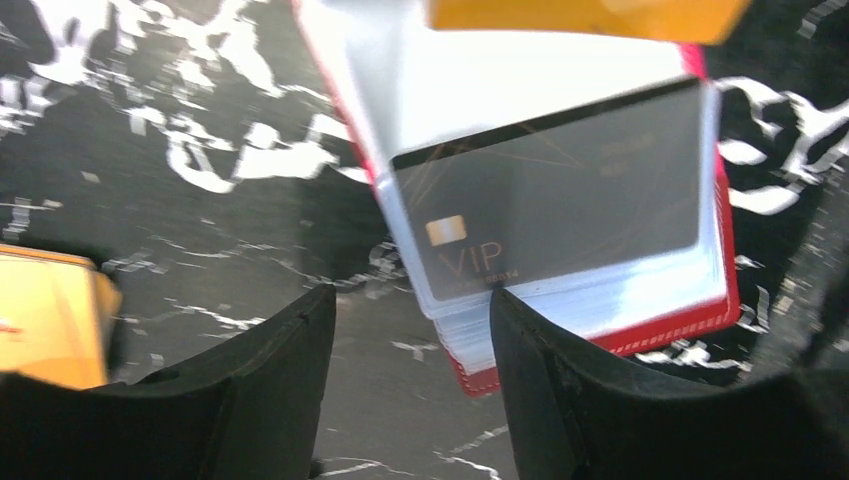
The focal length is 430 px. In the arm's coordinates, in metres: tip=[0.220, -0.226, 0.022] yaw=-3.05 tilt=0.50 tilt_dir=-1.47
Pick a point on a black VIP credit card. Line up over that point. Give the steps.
Black VIP credit card: at (556, 195)
Going straight down, the gripper lands at: (410, 287)
Error right in the picture ≈ 0.045 m
Error up in the picture ≈ 0.038 m
Picture right, in the arm's axes = (cos(yaw), sin(yaw)) = (cos(-3.05), sin(-3.05)) = (-0.996, -0.091)
Picture up, in the arm's axes = (-sin(yaw), cos(yaw)) = (0.091, -0.996)
Move = error right * picture right + error up * picture up = 0.045 * (-0.996, -0.091) + 0.038 * (0.091, -0.996) = (-0.041, -0.042) m
New position = tip + move = (0.220, -0.226) + (-0.041, -0.042) = (0.179, -0.268) m
Length of the move = sqrt((-0.041)^2 + (-0.042)^2) = 0.059 m
Lined up before the move (within 0.02 m)? 0.059 >= 0.02, so no
